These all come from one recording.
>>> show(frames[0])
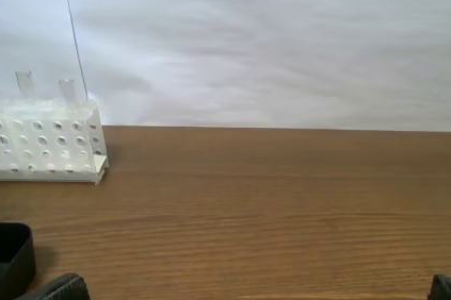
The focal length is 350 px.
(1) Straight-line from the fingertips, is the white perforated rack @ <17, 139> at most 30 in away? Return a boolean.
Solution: True
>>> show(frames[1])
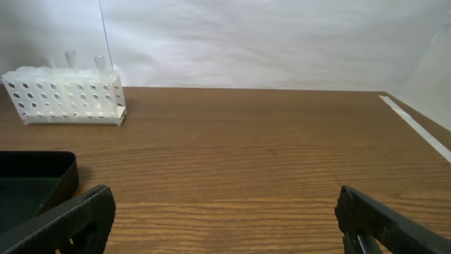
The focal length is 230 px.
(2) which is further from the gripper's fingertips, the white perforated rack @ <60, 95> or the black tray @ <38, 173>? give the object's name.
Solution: white perforated rack
